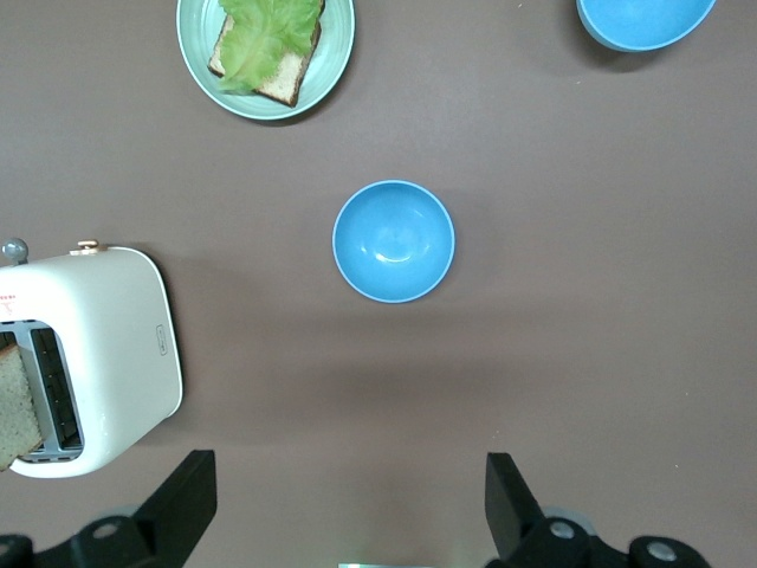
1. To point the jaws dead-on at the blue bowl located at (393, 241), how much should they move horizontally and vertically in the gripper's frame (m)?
right: 0.023 meters / up: 0.084 meters
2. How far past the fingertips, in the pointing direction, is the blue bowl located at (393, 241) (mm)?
388 millimeters
